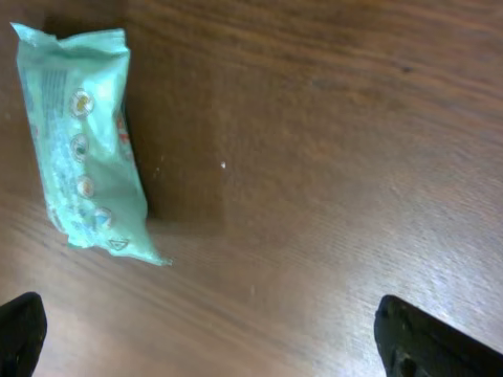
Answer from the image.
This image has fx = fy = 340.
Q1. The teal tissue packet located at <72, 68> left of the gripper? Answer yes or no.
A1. Yes.

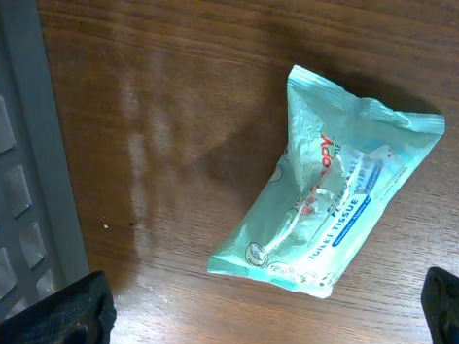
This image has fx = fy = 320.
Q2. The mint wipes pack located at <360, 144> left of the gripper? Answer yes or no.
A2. No.

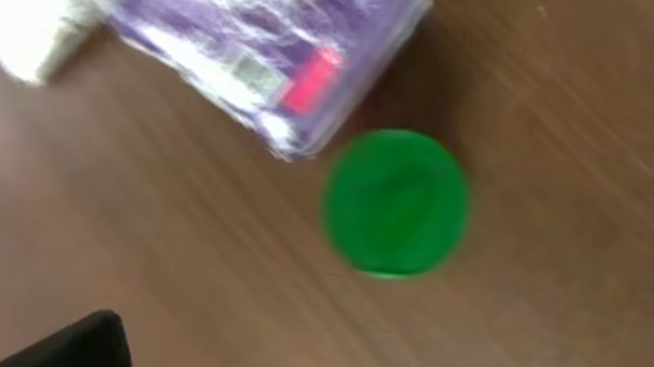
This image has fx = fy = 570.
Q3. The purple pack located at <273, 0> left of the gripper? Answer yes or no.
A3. Yes.

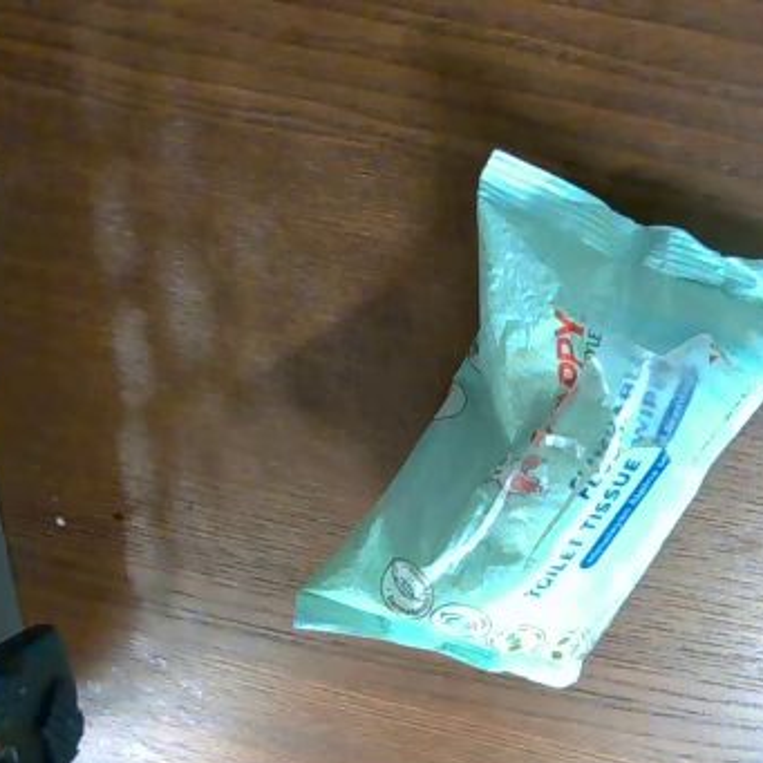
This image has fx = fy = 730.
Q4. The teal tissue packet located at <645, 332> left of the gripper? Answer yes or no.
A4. No.

